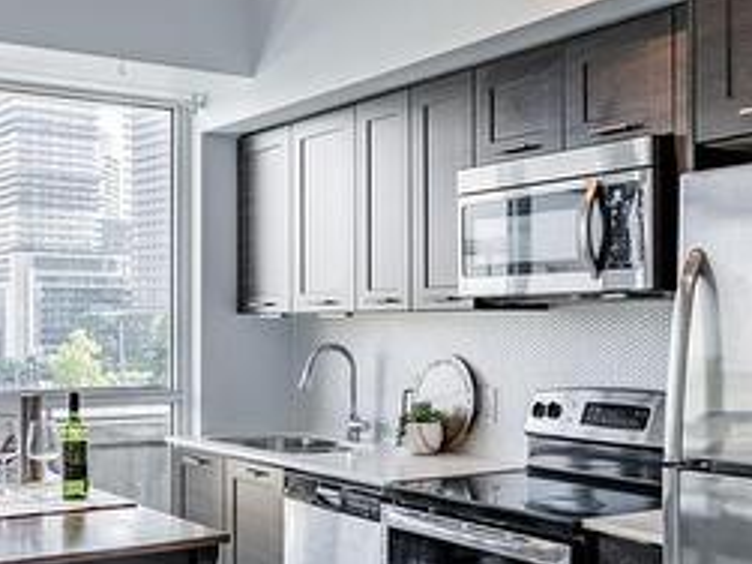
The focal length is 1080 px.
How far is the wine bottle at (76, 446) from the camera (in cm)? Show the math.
Edge pixels: (73, 391), (75, 500)
Real size ≈ 31.1 cm
Size in the image = sqrt((75 - 73)^2 + (500 - 391)^2) = 109 px
Distance = focal length * real size / size in the image = 1080 * 31.1 / 109 = 308.1 cm
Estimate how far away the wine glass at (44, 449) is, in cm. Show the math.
Edge pixels: (45, 416), (44, 481)
Real size ≈ 20.5 cm
Size in the image = sqrt((45 - 44)^2 + (481 - 416)^2) = 65 px
Distance = focal length * real size / size in the image = 1080 * 20.5 / 65 = 340.6 cm
